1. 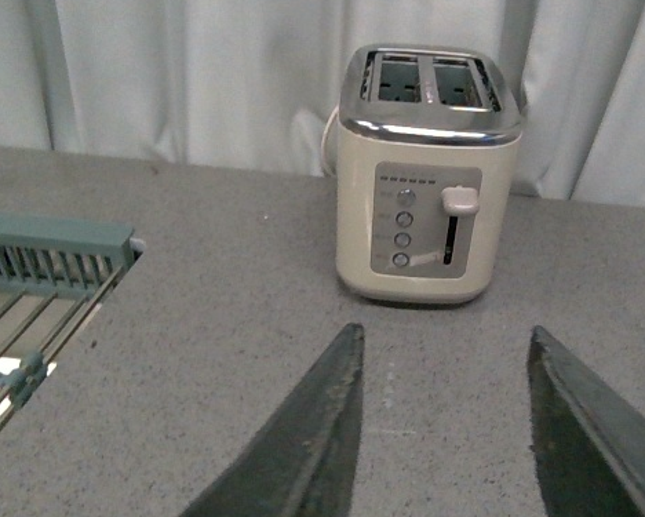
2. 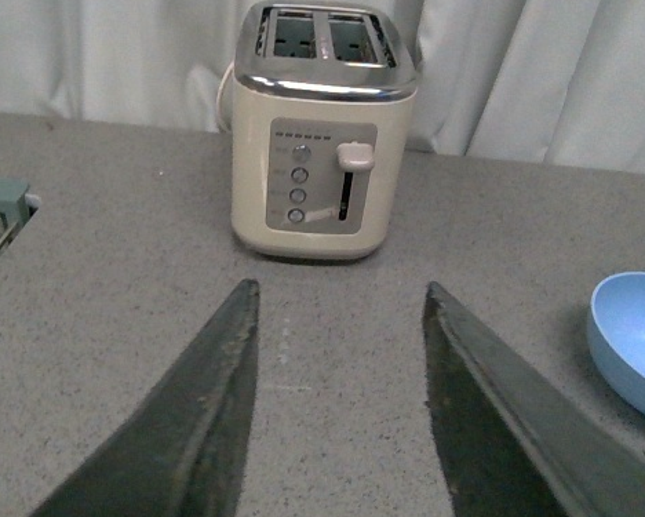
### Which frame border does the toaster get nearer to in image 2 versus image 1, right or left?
Left

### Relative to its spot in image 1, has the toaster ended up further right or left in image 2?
Left

